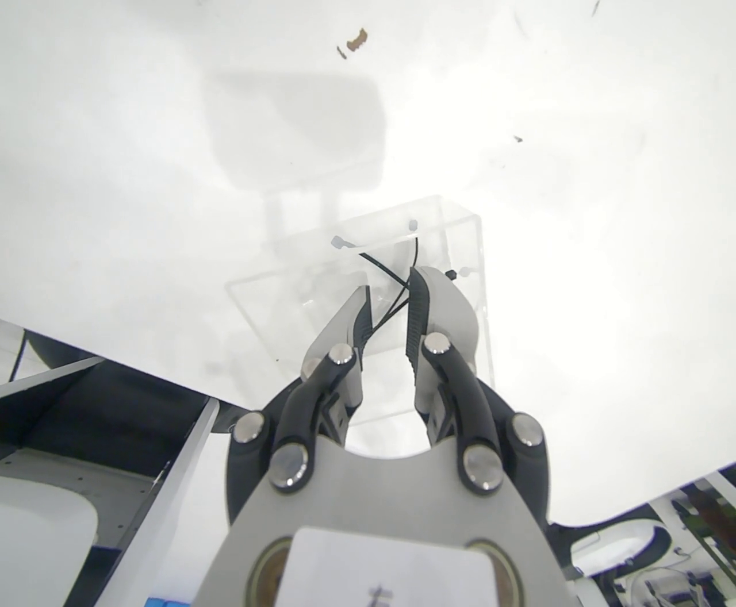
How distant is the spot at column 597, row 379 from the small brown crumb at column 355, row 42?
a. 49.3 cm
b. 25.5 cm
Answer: b
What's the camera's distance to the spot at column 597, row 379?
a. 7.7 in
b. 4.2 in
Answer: a
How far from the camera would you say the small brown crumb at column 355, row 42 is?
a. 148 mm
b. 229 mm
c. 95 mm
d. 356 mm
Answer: c
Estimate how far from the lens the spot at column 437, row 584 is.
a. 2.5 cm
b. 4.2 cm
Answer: b
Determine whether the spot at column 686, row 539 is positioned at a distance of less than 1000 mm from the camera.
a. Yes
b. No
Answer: b
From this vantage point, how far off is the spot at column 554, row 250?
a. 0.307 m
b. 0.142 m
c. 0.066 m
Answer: b
